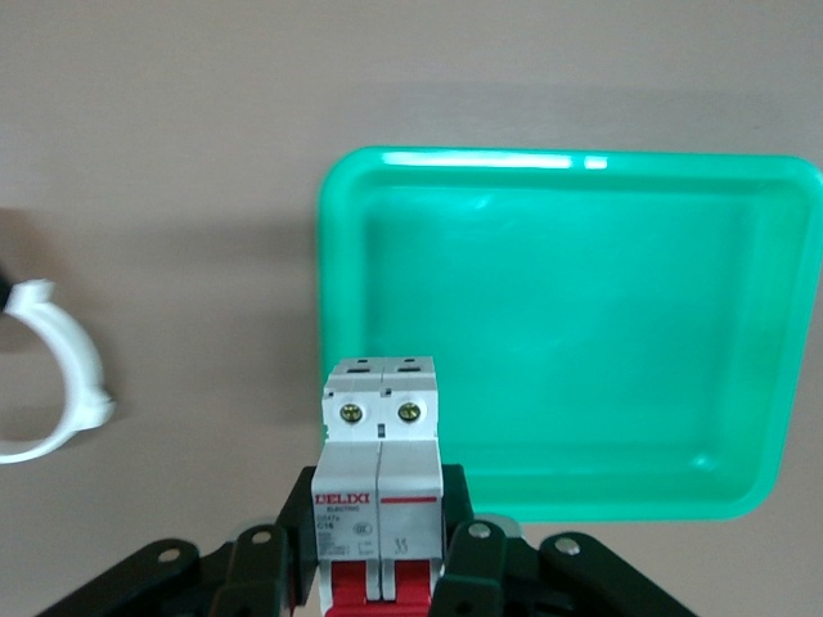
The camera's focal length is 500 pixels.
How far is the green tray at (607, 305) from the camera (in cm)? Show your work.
Real size ≈ 26.2 cm
Edges: (564, 519), (572, 151)
Apparent size = sqrt((572 - 564)^2 + (519 - 151)^2) = 368 px
Distance from the camera = focal length * real size / apparent size = 500 * 26.2 / 368 = 35.6 cm
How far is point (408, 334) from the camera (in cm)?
36.2
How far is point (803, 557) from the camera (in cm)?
42.0
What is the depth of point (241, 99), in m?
0.322
